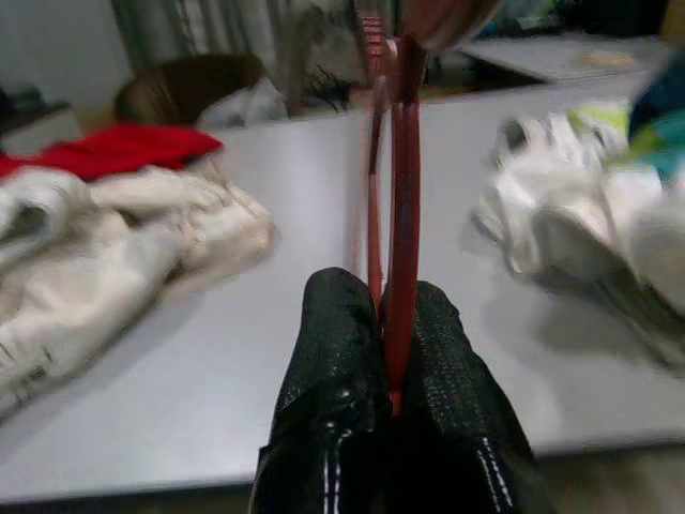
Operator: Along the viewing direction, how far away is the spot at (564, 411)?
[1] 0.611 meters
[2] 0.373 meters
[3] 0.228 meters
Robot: 3
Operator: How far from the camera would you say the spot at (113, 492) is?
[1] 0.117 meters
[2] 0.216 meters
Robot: 2
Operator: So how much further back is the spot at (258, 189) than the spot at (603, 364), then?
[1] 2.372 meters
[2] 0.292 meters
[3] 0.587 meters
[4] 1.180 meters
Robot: 2
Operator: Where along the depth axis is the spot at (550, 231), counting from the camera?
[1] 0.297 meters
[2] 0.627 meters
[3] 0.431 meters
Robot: 1
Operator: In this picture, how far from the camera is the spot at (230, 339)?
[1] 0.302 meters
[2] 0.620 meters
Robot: 1
